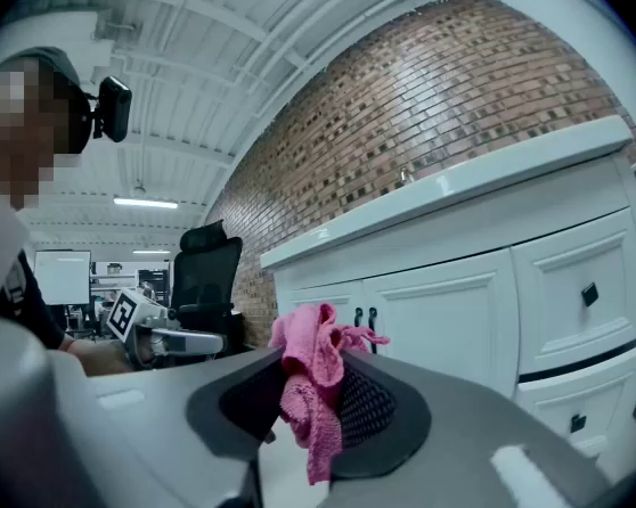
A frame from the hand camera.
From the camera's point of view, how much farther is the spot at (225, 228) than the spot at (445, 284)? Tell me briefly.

About 82 inches.

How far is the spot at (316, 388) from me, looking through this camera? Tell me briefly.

Depth: 3 inches.

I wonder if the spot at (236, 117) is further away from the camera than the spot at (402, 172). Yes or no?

Yes

